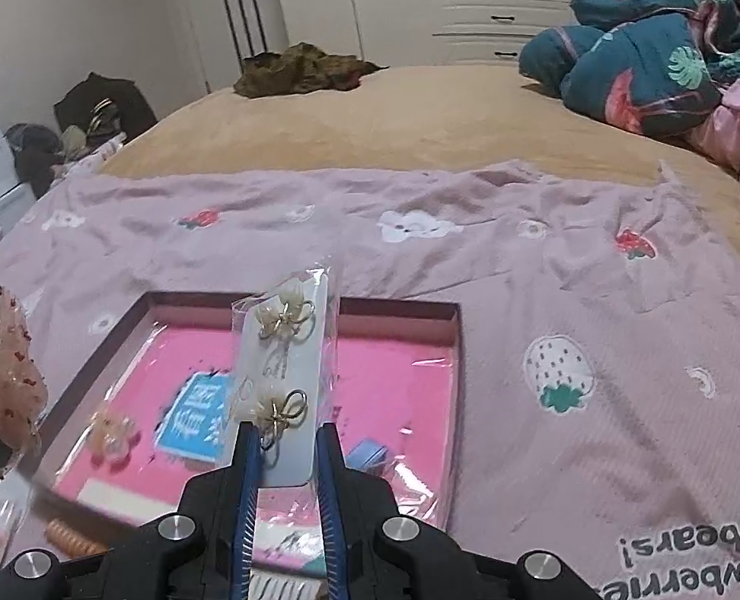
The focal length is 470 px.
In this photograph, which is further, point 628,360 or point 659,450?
point 628,360

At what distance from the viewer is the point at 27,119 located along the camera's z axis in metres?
1.671

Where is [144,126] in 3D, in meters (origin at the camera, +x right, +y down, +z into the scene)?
(-1.088, -0.889, 2.022)

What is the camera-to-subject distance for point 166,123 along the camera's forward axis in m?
1.216

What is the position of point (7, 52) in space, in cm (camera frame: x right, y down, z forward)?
(-162.5, -122.8, 147.1)

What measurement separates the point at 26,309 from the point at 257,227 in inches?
12.59

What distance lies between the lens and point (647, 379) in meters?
0.320

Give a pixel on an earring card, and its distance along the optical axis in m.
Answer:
(282, 355), 0.131 m

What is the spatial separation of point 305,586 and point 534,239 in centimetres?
43.0

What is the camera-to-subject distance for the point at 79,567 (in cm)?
6.1

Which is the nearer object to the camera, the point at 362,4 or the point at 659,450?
the point at 659,450

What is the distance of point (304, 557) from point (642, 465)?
234mm

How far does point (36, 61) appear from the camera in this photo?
1.668 meters

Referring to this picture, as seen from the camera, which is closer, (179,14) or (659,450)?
(659,450)

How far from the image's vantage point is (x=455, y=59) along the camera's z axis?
2.321 meters

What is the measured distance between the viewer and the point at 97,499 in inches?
11.10

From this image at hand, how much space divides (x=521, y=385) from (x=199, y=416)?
0.823ft

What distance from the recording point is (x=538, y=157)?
0.754 meters
